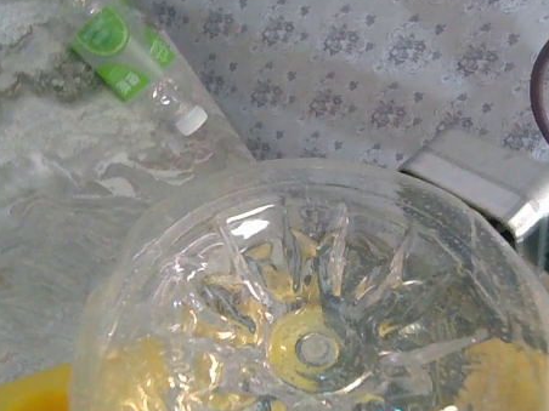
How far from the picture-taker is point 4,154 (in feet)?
1.163

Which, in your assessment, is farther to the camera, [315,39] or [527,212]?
[315,39]

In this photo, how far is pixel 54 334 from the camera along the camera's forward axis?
324 millimetres

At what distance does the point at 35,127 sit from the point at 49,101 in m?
0.034

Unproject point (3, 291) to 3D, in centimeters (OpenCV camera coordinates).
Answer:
(-16.9, 5.4, 31.2)

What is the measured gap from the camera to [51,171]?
0.379 metres

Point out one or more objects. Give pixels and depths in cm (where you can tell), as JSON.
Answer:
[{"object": "clear plastic bottle", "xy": [324, 347]}, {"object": "green-labelled bottle", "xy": [125, 56], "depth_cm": 44.1}]

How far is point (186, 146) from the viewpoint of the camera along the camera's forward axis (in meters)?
0.525

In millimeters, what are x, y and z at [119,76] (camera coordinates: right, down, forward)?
(-145, -121, 454)

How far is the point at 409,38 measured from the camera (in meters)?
0.578

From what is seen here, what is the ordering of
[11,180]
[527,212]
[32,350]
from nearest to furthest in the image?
[527,212]
[32,350]
[11,180]

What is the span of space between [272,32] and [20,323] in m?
0.471

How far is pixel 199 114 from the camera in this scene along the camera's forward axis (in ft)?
1.616

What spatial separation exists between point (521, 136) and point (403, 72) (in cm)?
17.1

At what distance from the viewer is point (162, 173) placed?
475 mm

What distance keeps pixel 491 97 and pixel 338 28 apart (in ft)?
0.700

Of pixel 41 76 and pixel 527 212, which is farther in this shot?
pixel 41 76

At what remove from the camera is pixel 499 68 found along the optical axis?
1.828 ft
